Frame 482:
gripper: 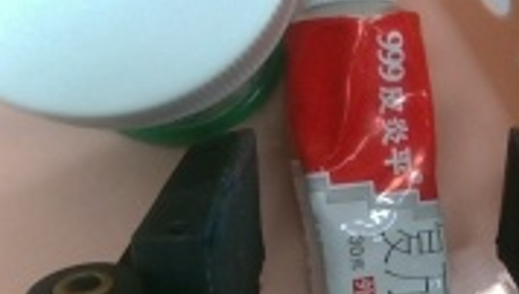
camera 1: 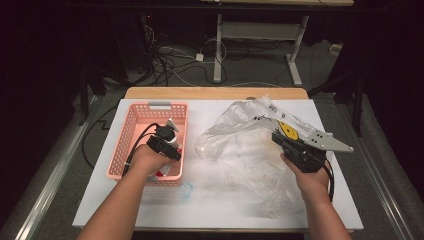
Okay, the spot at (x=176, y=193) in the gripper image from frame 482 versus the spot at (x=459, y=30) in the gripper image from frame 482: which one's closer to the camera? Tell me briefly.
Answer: That would be the spot at (x=176, y=193) in the gripper image from frame 482.
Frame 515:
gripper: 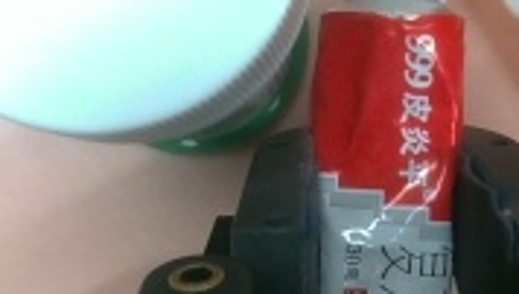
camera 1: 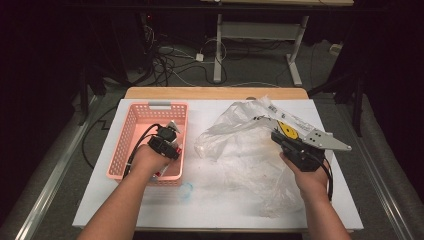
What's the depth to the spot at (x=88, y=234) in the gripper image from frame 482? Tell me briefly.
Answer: 11.4 cm, roughly.
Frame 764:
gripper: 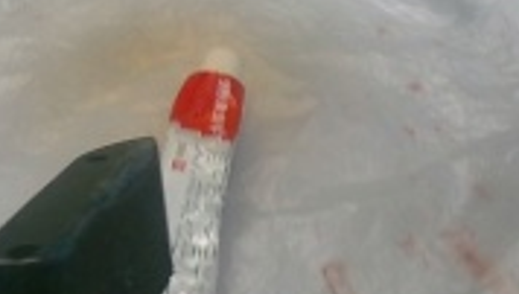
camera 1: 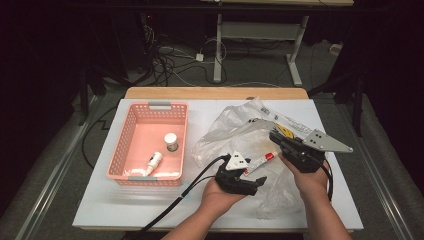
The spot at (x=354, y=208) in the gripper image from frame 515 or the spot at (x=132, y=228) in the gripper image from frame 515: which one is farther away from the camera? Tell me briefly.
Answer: That would be the spot at (x=132, y=228) in the gripper image from frame 515.
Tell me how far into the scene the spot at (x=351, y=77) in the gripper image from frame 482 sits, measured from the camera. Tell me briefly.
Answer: The depth is 9.6 cm.
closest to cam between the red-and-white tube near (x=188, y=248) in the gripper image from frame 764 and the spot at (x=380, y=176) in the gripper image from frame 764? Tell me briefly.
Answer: The red-and-white tube near (x=188, y=248) in the gripper image from frame 764.
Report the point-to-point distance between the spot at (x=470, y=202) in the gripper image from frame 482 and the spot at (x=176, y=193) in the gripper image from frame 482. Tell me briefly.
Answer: About 6.0 cm apart.
